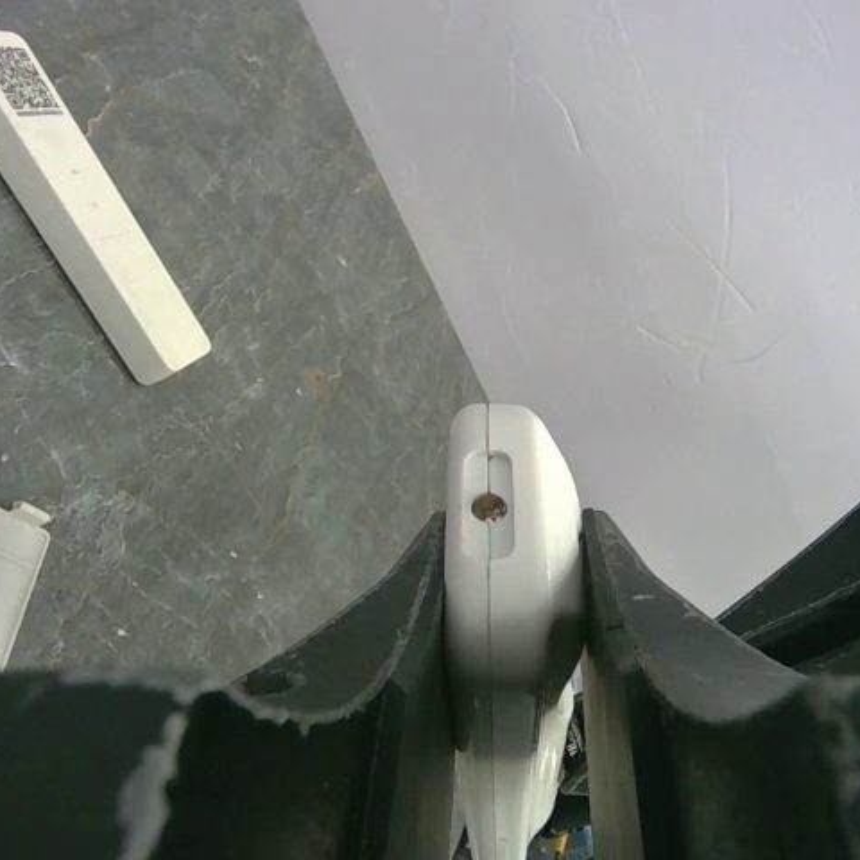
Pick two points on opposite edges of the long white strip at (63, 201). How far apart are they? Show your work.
Actual size ≈ 3.7 cm
Edge pixels: (33, 221), (107, 173)
Apparent size = √((107 - 33)² + (221 - 173)²) = 88 px
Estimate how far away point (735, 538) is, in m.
0.775
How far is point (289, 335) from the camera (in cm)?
46.1
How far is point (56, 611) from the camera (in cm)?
26.9
